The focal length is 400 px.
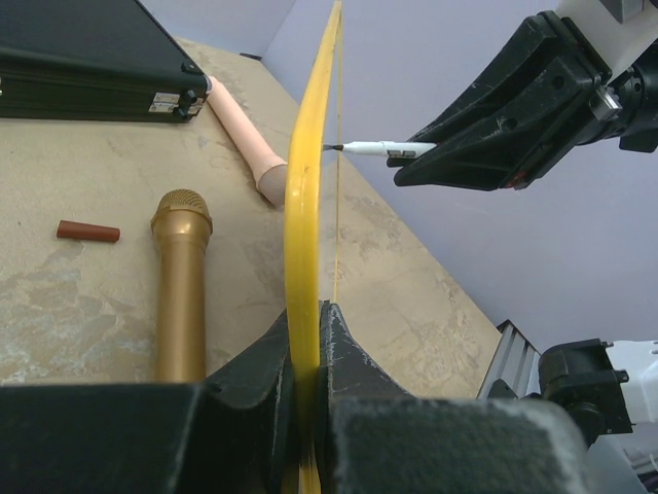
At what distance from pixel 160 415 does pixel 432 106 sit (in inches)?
29.15

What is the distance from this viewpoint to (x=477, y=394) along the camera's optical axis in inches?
19.99

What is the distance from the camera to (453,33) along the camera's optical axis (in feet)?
2.184

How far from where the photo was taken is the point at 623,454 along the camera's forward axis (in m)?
0.630

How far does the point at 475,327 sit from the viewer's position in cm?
63.0

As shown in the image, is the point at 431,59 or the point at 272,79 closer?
the point at 431,59

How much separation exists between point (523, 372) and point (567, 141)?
0.475 meters

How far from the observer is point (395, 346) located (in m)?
0.463

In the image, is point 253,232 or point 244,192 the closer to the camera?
point 253,232

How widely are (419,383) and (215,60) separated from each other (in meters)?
0.601

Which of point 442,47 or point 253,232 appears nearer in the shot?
point 253,232

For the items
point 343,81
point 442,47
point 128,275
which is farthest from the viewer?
point 343,81

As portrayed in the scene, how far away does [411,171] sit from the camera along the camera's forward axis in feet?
0.900

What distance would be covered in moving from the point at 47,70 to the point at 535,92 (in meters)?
0.365

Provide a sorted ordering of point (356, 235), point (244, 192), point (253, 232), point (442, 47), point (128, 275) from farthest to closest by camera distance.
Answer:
point (442, 47)
point (356, 235)
point (244, 192)
point (253, 232)
point (128, 275)

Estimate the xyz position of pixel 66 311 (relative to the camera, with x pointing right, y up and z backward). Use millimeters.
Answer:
(-177, -40, -260)

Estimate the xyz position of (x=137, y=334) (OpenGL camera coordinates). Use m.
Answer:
(-0.139, -0.059, -0.279)

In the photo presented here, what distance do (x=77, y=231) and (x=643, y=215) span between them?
27.81 inches

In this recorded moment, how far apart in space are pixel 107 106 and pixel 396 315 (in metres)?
0.392

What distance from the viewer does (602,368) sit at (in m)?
0.381

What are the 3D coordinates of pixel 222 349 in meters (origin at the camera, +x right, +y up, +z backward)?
(-0.089, -0.078, -0.316)

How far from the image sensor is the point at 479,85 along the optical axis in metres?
0.260

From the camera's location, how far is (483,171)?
0.931 feet
